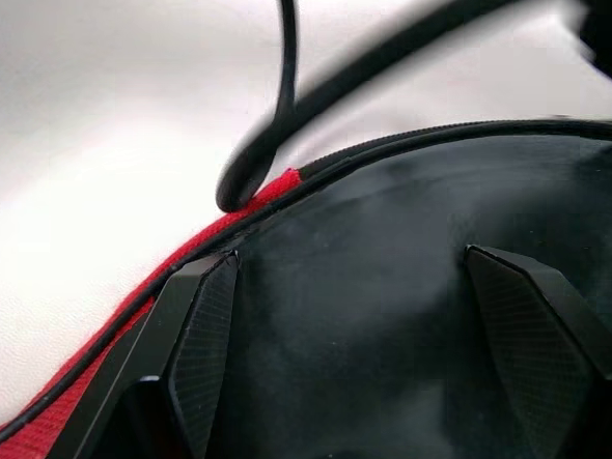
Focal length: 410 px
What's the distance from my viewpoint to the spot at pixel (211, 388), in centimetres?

7.4

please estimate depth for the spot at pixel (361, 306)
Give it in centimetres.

10.1

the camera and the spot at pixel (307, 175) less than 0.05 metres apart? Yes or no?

No

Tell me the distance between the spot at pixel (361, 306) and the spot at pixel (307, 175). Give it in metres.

0.035

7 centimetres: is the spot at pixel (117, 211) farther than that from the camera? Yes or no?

Yes

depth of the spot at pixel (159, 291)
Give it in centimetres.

9.2

